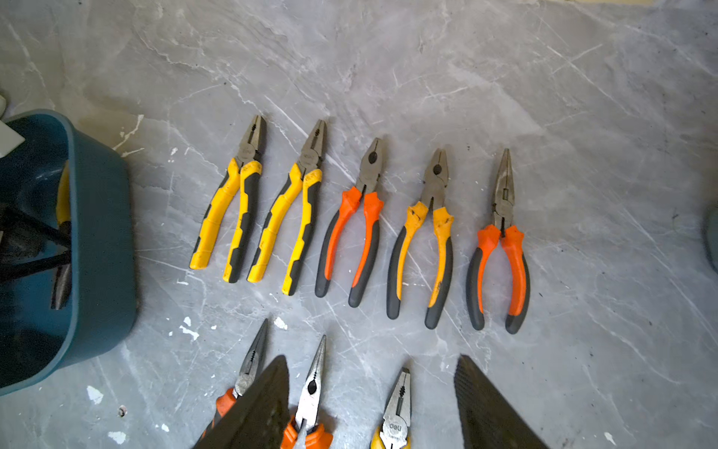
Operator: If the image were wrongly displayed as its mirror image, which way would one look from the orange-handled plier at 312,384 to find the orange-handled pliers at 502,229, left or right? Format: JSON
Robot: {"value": "left"}
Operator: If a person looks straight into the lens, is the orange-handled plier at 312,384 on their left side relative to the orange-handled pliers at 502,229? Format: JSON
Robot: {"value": "no"}
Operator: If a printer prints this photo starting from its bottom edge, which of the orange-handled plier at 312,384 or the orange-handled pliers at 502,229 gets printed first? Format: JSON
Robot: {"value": "the orange-handled plier"}
